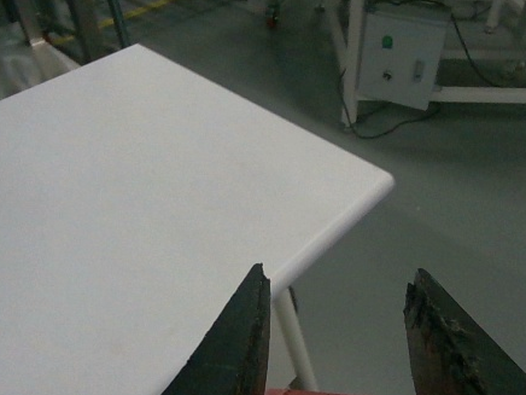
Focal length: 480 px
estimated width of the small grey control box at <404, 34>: 0.8 ft.
